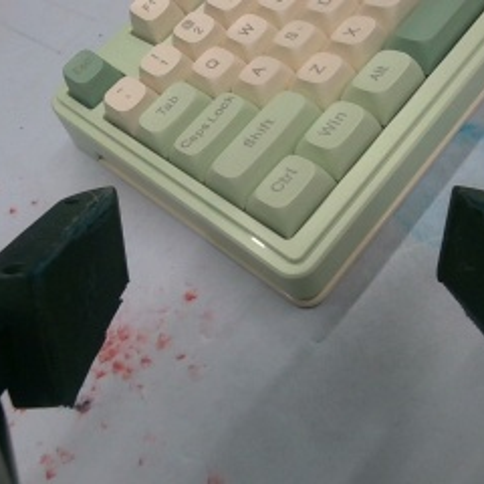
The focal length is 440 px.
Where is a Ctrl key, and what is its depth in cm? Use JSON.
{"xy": [297, 186], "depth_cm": 12.5}
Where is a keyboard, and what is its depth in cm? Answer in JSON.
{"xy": [273, 109], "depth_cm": 14.0}
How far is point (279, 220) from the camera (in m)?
0.12
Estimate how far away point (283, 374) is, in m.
0.13
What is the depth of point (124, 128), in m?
0.16
